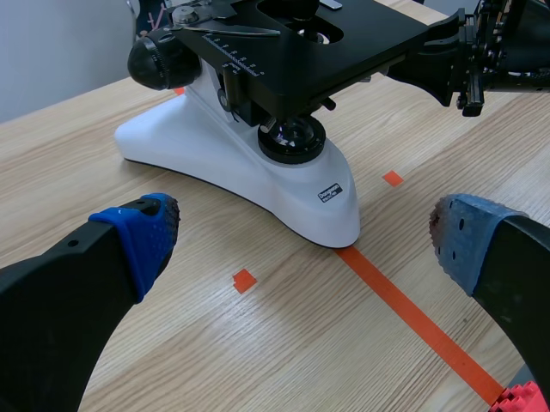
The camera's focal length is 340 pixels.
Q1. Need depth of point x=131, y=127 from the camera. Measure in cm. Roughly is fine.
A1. Estimated at 38 cm.

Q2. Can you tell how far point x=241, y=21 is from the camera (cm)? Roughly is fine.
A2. Its depth is about 24 cm.

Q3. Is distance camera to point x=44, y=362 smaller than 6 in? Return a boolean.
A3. true

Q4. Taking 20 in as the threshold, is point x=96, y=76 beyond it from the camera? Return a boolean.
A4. true

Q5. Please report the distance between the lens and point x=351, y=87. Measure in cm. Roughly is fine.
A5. 52 cm, roughly.

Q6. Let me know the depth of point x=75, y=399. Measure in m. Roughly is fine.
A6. 0.08 m.

